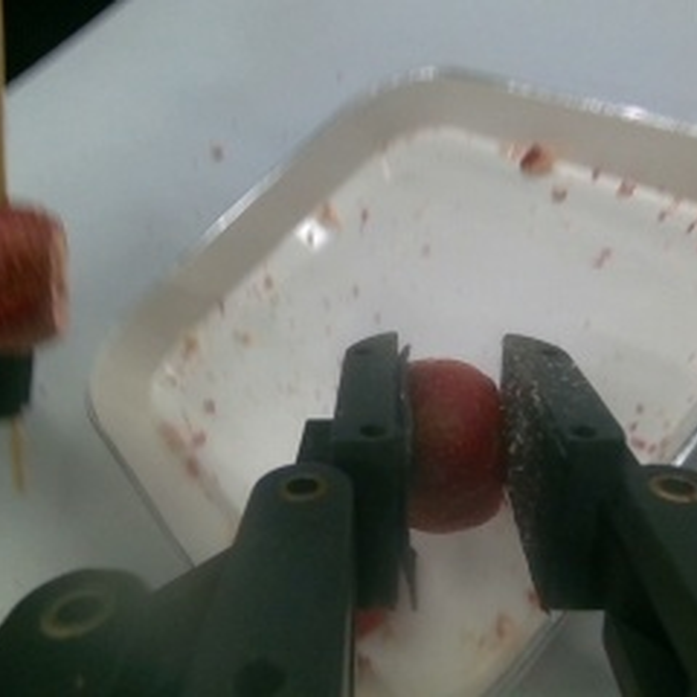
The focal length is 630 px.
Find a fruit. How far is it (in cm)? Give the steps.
Location: (451, 390)
Edges: (455, 361), (455, 530)
Span in the image = 530 - 361 = 169 px
Real span ≈ 2.8 cm
Distance from the camera = focal length · real span / span in the image = 630 · 2.8 / 169 = 10.4 cm
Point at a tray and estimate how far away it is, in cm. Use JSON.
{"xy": [492, 210], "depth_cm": 17.9}
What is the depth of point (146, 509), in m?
0.17
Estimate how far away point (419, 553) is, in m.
0.13
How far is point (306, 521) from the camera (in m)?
0.07
